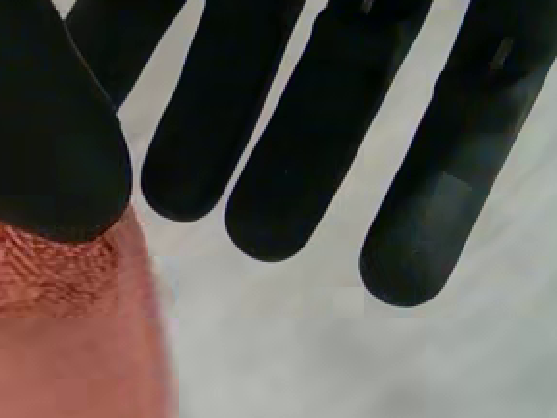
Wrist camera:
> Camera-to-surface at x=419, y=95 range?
58.6 centimeters
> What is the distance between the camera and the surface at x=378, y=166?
58.7 centimeters
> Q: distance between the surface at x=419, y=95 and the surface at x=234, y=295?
20.4 centimeters
